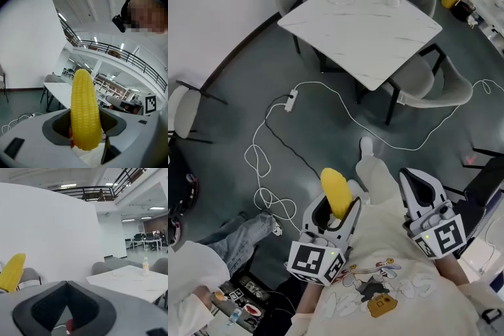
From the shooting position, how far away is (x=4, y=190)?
119.5 cm

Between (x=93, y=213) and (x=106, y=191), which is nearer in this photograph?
(x=93, y=213)

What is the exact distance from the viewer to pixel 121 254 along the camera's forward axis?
531.3cm

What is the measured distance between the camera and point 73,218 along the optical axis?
1789 mm

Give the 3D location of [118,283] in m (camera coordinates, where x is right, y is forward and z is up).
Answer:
(0.353, 0.842, -0.317)

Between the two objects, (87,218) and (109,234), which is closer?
(87,218)

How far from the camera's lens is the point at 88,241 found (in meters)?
1.939

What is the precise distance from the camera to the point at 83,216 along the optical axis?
6.076ft

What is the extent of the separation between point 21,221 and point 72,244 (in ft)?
4.175

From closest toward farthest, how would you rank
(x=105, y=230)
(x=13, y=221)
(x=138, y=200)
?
(x=13, y=221) → (x=138, y=200) → (x=105, y=230)

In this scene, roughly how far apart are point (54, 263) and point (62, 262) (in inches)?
6.44

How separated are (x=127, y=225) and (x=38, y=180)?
731.1 centimetres

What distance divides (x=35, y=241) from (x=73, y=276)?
1.141m

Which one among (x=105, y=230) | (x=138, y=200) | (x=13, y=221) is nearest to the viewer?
(x=13, y=221)

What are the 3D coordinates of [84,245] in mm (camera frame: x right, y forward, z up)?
(15, 1914, 138)

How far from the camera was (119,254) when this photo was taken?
529.0 cm

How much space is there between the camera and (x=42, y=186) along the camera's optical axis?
15.678ft

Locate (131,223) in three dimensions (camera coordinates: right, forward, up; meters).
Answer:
(3.814, 6.203, 2.108)

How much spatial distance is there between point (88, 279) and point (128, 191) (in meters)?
3.341

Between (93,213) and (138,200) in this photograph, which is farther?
(138,200)

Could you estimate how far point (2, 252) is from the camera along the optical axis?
4.581 feet

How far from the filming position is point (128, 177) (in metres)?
2.440

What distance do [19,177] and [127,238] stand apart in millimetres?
8709
